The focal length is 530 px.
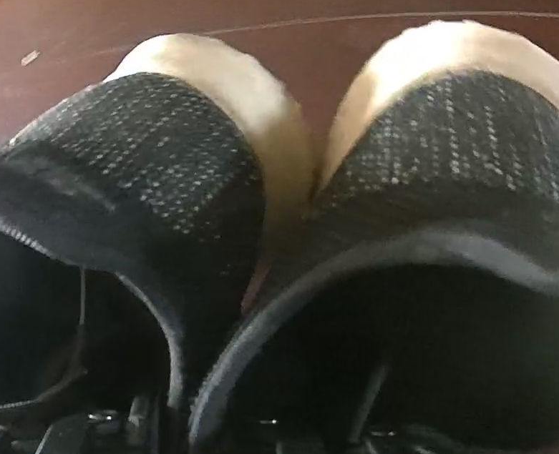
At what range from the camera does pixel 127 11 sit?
245mm

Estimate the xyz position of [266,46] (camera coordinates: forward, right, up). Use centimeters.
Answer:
(22.0, -0.3, 7.7)

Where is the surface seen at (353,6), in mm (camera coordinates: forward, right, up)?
(206, 33, 90)

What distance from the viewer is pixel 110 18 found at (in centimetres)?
24.9

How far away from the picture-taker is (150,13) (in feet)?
0.789

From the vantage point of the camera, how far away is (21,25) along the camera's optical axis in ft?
0.895

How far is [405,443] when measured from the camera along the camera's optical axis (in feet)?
0.284

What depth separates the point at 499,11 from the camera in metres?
0.190

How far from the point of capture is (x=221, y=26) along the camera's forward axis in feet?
0.745

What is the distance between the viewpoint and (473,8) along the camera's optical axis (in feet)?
0.623

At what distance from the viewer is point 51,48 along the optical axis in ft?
0.862

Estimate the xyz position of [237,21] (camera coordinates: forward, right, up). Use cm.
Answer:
(22.4, -1.6, 9.1)
